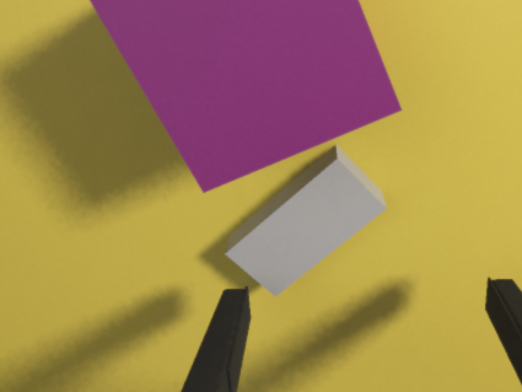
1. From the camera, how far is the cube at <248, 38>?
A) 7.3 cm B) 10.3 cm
B
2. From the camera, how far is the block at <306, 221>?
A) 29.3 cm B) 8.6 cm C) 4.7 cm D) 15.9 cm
D
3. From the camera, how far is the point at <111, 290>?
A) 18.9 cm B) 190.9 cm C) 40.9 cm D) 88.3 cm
A
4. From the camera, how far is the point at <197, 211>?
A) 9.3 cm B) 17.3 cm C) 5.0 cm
B
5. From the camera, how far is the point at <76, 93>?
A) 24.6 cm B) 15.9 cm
B
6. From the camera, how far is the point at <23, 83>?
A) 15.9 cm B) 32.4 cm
A
